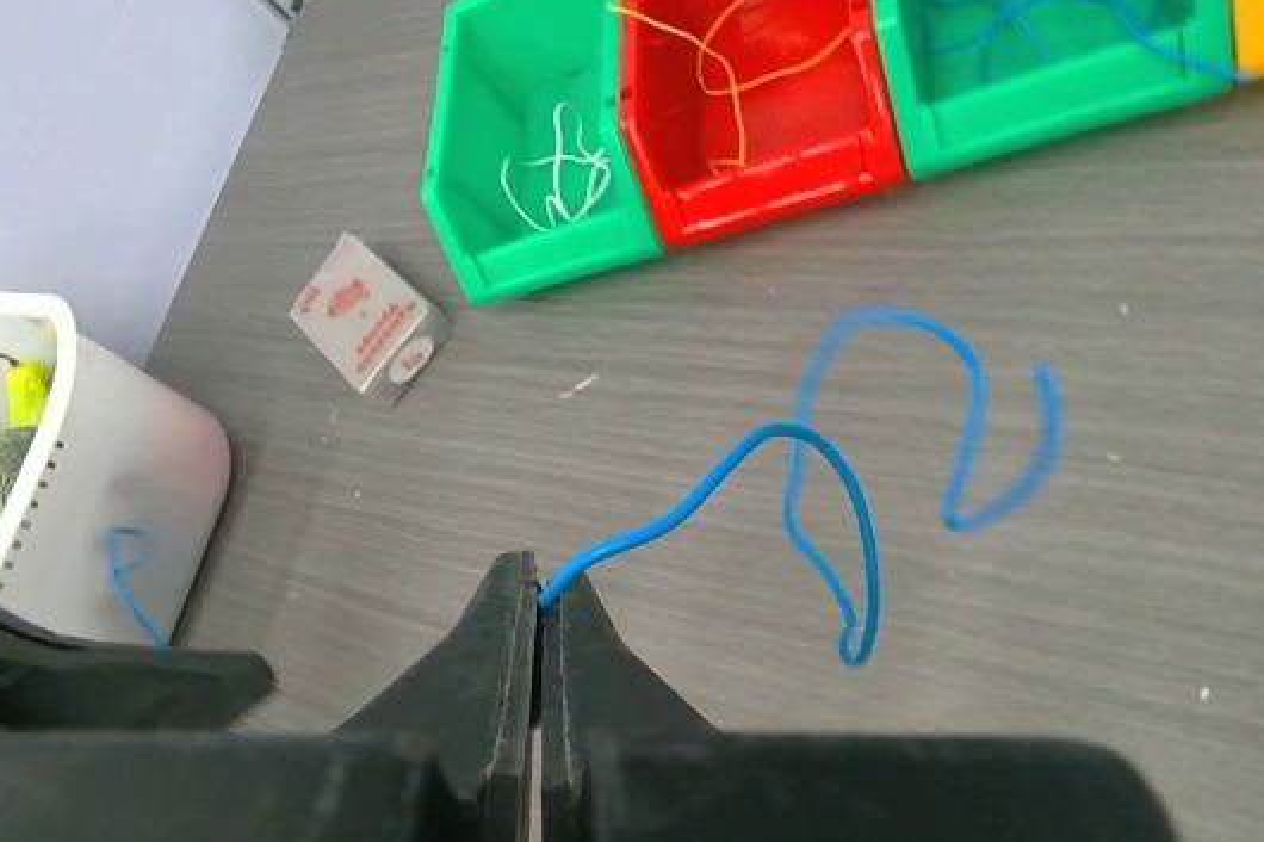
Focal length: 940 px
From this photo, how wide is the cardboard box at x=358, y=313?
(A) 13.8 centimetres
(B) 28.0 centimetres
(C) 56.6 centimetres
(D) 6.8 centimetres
D
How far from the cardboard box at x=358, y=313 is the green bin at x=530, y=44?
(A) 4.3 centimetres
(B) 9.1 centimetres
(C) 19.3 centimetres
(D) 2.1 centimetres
C
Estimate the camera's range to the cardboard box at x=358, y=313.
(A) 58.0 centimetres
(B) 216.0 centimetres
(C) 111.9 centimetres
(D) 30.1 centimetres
A
